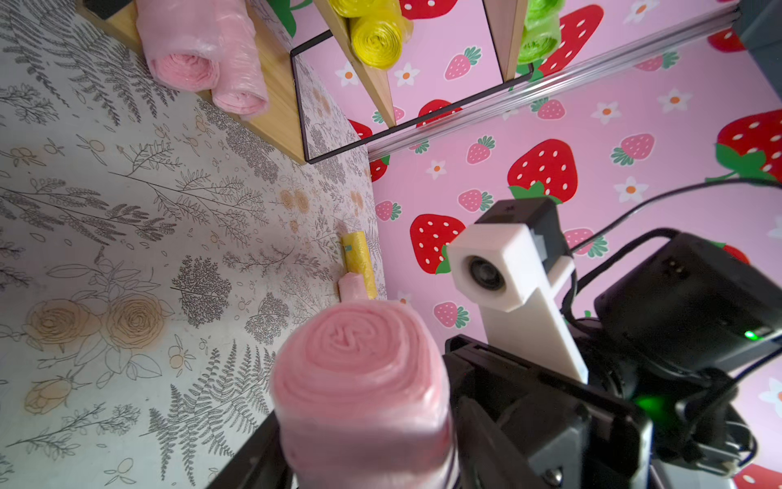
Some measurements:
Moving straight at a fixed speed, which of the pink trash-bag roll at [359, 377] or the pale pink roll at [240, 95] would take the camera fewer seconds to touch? the pink trash-bag roll
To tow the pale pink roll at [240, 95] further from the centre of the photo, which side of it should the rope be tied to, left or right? left
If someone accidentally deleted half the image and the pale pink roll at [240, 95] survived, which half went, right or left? right
